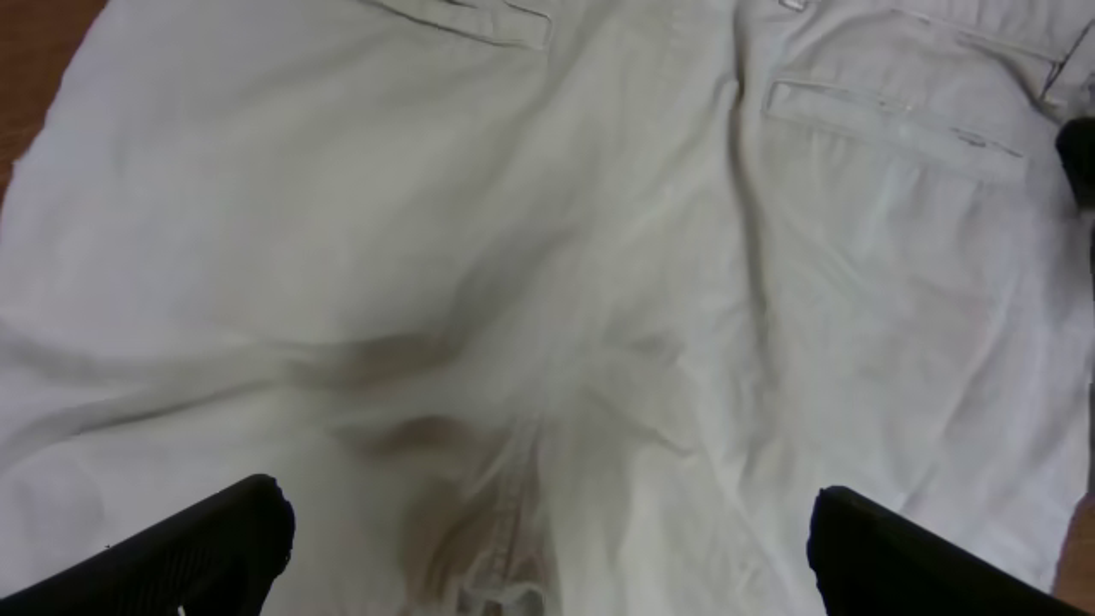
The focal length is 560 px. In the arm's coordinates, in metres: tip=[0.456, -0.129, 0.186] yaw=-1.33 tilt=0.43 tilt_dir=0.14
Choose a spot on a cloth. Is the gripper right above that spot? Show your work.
Cloth: at (568, 272)
Spot straight below the gripper: (531, 365)
Offset right in the picture ≈ 0.018 m
Offset up in the picture ≈ 0.048 m
Picture right, in the arm's axes = (cos(yaw), sin(yaw)) = (cos(-1.33), sin(-1.33)) = (0.238, -0.971)
Picture up, in the arm's axes = (-sin(yaw), cos(yaw)) = (0.971, 0.238)
Move = offset right · picture right + offset up · picture up = 0.018 · (0.238, -0.971) + 0.048 · (0.971, 0.238) = (0.051, -0.006) m
Target = tip + move = (0.456, -0.129) + (0.051, -0.006) = (0.507, -0.135) m
Length of the move = √(0.051² + (-0.006)²) = 0.051 m
Lined up (within 0.02 m)? 0.051 ≥ 0.02, so no
